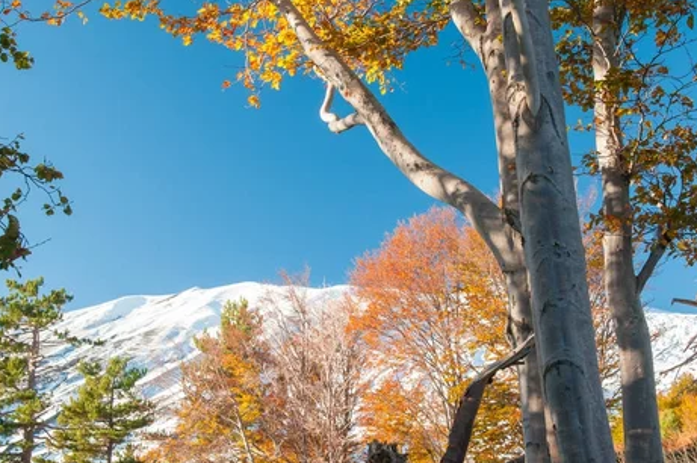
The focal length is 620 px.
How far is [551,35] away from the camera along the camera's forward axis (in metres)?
3.40

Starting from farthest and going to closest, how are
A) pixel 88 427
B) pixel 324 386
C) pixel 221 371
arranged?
pixel 88 427 > pixel 221 371 > pixel 324 386

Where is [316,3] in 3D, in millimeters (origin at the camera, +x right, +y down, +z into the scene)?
(-337, -2461, 6741)

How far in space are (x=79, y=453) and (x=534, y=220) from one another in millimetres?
23082

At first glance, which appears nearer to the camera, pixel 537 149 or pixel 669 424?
pixel 537 149

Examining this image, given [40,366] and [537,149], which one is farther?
[40,366]

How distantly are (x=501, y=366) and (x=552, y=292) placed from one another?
0.88m

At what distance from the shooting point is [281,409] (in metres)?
14.4

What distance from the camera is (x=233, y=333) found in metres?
18.5

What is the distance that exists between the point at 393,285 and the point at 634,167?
12.0 m

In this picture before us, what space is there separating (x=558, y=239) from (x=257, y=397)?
1370cm

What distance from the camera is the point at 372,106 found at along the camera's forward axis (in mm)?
4677

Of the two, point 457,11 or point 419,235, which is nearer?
point 457,11

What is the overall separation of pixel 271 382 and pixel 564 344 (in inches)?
524

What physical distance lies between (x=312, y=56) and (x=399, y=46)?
1297 millimetres

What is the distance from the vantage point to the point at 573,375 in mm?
2502

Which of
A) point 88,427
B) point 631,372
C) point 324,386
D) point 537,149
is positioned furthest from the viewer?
point 88,427

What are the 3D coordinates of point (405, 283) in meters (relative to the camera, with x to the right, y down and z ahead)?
(1.57, 1.42, 16.84)

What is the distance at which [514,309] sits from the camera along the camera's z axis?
12.4ft

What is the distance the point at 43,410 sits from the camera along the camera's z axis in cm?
2137

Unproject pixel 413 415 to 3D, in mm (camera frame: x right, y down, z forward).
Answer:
(1632, 4579, 15470)

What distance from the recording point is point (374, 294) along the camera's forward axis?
1705 centimetres

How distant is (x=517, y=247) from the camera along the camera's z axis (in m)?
3.73
